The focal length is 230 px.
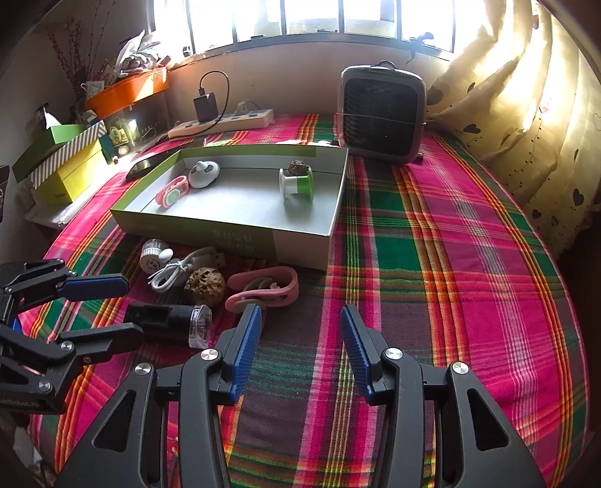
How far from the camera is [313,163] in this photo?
256mm

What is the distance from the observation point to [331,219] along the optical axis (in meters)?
0.204

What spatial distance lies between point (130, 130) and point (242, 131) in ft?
1.169

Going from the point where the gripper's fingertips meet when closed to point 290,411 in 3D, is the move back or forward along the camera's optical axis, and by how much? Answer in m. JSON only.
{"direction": "back", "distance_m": 0.025}

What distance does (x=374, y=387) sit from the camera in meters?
0.065

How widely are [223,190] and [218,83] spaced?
478 millimetres

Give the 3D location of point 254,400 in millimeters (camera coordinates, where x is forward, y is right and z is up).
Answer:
(109, -25, -83)

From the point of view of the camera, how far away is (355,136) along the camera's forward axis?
0.270 m

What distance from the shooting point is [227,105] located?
0.528 m

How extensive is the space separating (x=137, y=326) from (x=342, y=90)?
0.317 m

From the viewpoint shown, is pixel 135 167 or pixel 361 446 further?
pixel 135 167

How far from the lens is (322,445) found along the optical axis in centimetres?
9.0

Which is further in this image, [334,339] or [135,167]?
[135,167]

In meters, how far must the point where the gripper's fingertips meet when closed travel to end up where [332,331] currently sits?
0.025

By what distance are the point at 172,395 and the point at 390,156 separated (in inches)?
12.51

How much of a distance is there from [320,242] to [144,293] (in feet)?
0.492

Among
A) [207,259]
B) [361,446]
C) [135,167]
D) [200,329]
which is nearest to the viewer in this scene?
[361,446]

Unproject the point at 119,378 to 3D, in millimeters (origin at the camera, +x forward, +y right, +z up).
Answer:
(109, -129, -91)

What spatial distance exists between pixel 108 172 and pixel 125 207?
13.57 inches

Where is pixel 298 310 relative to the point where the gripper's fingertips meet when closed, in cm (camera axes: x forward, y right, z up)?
(1.9, -0.2, -0.2)

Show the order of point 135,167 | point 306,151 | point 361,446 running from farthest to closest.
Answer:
point 135,167
point 306,151
point 361,446

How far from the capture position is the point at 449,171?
0.278 metres

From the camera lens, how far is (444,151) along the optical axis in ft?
1.115

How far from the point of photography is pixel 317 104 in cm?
49.1

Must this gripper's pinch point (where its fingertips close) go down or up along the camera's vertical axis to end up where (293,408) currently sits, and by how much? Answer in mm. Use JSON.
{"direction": "down", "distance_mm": 49}

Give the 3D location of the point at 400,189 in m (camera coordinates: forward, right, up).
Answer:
(0.241, 0.116, 0.072)

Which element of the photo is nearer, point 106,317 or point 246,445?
point 246,445
